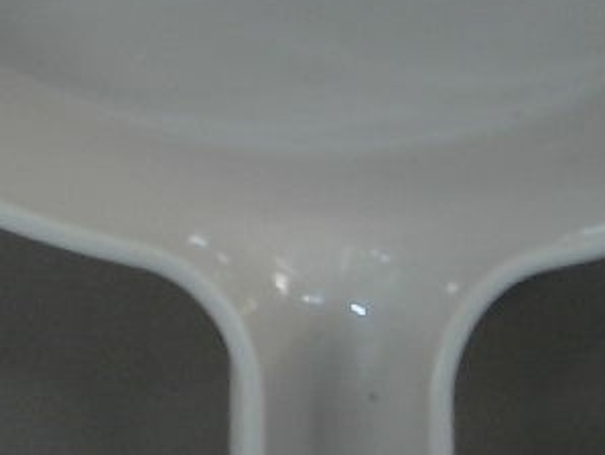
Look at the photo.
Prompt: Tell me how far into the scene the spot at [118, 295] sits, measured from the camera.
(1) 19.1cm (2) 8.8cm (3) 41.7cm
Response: 1

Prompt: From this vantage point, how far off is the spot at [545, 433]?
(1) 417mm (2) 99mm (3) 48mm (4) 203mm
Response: 4

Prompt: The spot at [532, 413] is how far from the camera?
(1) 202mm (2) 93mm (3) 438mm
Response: 1

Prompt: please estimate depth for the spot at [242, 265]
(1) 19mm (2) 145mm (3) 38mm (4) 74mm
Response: 2

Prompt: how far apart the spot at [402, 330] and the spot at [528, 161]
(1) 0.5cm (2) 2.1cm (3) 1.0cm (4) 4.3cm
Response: 4

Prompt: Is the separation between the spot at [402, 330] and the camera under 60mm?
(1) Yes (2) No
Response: 2

